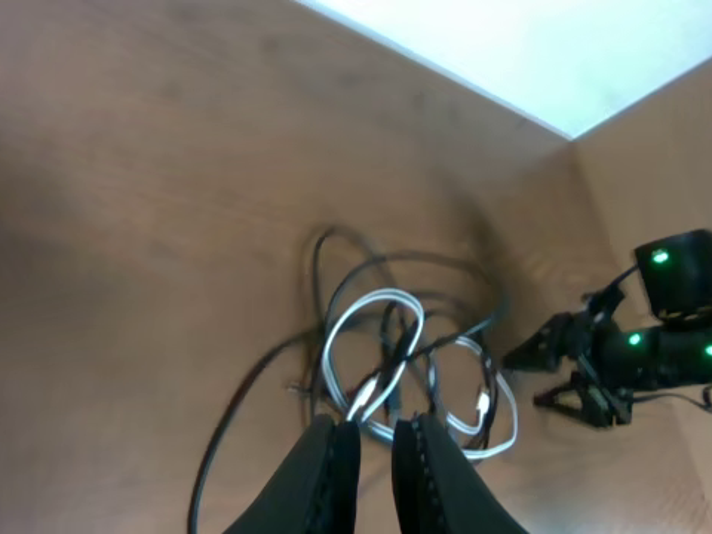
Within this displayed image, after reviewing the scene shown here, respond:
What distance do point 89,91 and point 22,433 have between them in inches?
9.67

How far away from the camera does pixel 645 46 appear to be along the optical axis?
2.643ft

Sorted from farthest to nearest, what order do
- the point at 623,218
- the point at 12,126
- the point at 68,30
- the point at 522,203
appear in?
1. the point at 623,218
2. the point at 522,203
3. the point at 68,30
4. the point at 12,126

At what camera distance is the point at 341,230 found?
0.49 m

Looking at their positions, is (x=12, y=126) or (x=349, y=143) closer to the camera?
(x=12, y=126)

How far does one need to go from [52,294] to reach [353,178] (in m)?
0.31

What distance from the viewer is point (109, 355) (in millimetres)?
310

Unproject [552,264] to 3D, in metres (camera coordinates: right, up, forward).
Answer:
(0.321, 0.004, 0.771)

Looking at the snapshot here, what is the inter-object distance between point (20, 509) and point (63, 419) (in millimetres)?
47

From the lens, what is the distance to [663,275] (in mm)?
387

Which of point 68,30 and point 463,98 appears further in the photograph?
point 463,98

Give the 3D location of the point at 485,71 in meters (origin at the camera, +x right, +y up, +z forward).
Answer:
(0.215, 0.322, 0.784)

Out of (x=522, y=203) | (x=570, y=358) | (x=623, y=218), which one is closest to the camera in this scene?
(x=570, y=358)

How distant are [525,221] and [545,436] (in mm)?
339

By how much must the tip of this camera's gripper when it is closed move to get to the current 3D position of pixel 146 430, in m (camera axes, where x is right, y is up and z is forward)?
(-0.135, -0.069, 0.212)

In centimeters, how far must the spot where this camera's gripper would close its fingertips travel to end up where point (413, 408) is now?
38.2

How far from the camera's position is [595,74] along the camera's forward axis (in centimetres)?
85.1

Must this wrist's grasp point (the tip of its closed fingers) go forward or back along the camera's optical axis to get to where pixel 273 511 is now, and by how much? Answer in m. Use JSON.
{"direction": "back", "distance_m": 0.036}

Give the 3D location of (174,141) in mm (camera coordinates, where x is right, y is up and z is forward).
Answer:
(-148, 103, 399)

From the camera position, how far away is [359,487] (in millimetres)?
391

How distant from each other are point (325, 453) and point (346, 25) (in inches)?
25.87

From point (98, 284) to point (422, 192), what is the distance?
394 millimetres

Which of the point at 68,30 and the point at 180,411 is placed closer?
the point at 180,411

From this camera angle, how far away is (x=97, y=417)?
0.29 meters

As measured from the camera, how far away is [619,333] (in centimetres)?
42.4

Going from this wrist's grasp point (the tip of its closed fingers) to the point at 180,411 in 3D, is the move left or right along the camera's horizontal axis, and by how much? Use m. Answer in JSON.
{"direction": "left", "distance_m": 0.120}

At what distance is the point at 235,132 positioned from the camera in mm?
444
